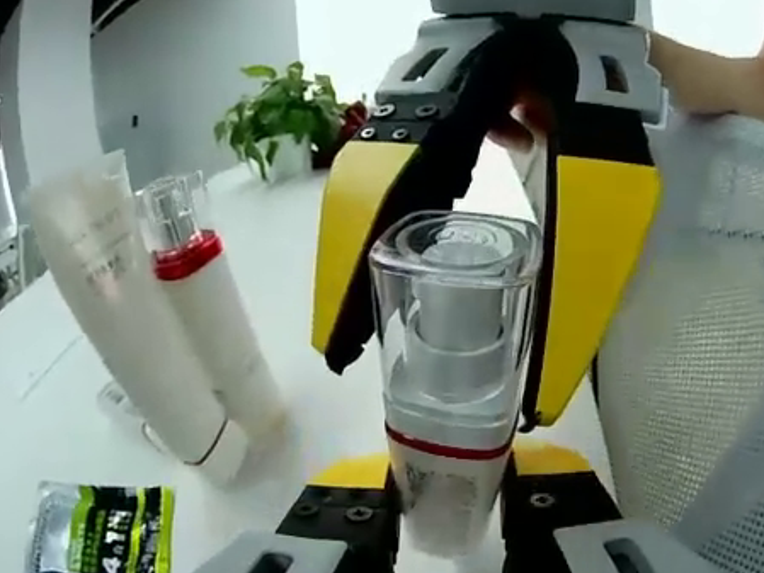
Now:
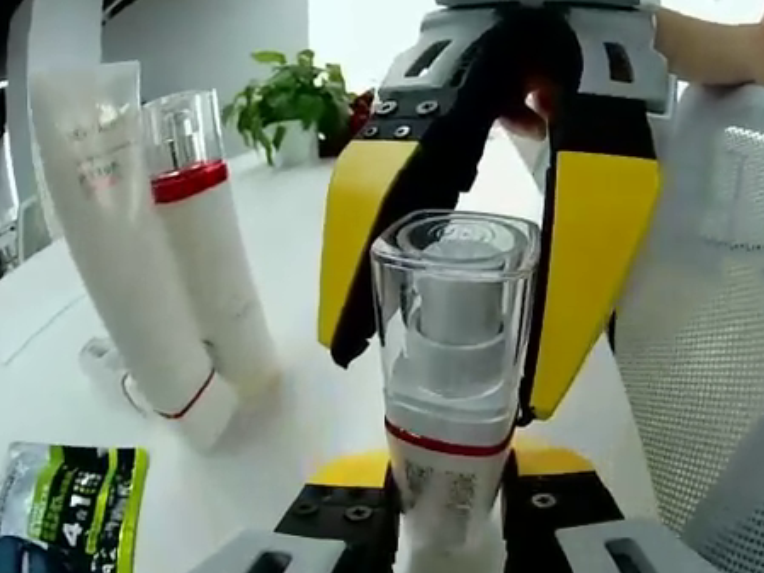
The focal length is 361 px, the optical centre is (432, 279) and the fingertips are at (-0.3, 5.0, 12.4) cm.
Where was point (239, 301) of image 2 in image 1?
[244, 358]
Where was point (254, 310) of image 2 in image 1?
[258, 364]
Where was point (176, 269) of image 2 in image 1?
[182, 333]
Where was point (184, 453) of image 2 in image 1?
[206, 488]
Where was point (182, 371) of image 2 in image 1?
[197, 418]
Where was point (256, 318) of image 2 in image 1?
[260, 371]
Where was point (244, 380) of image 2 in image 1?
[252, 421]
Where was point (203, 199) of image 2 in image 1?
[202, 275]
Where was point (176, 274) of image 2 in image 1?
[182, 337]
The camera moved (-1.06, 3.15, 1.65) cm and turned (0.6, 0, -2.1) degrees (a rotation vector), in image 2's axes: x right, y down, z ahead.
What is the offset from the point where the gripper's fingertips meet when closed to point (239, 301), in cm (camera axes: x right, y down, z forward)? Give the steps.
In image 1: (244, 358)
Lens distortion: too large to triangulate
Estimated depth ~ 16.8 cm
Right of the camera ~ -10.1 cm
Down from the camera ~ 1.2 cm
Offset = (right, down, depth) - fingertips = (-10.1, 1.2, 16.8) - (-0.3, 5.0, 12.4) = (-9.8, -3.8, 4.4) cm
Between the fingers? no
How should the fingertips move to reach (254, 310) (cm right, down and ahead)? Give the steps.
In image 1: (258, 364)
Lens distortion: too large to triangulate
Estimated depth ~ 18.1 cm
Right of the camera ~ -9.8 cm
Down from the camera ~ 1.7 cm
Offset = (right, down, depth) - fingertips = (-9.8, 1.7, 18.1) - (-0.3, 5.0, 12.4) = (-9.5, -3.3, 5.7) cm
Between the fingers? no
